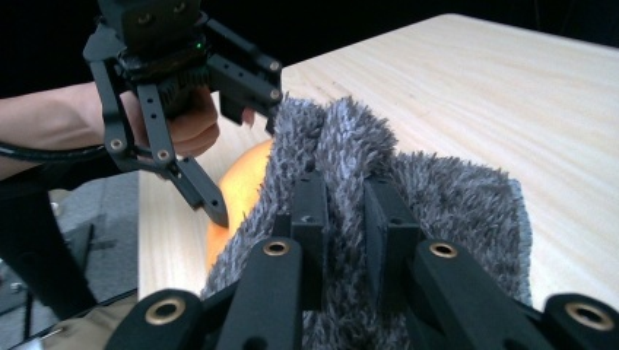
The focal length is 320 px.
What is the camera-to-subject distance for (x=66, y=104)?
0.260 metres

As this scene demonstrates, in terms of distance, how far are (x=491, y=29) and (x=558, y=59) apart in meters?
0.144

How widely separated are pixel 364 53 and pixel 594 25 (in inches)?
52.62

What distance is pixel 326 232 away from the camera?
75 mm

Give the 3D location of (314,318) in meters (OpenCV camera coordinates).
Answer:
(0.001, 0.037, 0.082)

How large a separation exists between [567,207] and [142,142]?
0.986 feet

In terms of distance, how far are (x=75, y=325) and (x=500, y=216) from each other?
1.329 ft

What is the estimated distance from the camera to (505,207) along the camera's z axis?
0.102 metres

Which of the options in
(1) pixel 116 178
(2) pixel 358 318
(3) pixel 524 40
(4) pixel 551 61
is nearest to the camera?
(2) pixel 358 318

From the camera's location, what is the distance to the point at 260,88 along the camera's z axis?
192 millimetres

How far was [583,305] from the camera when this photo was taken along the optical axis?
54 mm

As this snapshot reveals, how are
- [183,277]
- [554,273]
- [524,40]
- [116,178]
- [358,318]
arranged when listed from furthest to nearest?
[116,178] > [524,40] > [183,277] > [554,273] > [358,318]

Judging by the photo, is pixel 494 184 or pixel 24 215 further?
pixel 24 215

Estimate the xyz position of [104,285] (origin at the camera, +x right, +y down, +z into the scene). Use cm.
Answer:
(-71.4, 38.5, 109.8)

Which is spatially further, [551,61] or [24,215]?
[551,61]

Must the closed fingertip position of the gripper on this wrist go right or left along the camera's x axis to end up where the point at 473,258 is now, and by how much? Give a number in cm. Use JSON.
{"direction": "right", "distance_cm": 2.5}

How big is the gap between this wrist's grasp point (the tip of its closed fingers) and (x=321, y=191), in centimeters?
2.6

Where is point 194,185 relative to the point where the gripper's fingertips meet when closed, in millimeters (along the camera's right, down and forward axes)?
(-66, -1, 46)

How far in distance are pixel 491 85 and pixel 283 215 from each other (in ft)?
1.316

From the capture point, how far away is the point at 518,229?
10.0 centimetres

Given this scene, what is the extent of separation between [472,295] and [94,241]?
1.538 metres

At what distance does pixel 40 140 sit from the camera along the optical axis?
0.269 metres

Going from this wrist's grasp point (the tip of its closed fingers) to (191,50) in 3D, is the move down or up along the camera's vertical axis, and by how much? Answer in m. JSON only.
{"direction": "up", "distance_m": 0.080}

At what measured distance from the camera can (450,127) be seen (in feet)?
1.113

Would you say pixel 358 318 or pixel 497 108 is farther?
pixel 497 108

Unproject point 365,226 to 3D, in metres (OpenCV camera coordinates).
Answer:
(0.015, 0.014, 0.087)

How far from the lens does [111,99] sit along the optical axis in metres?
0.165
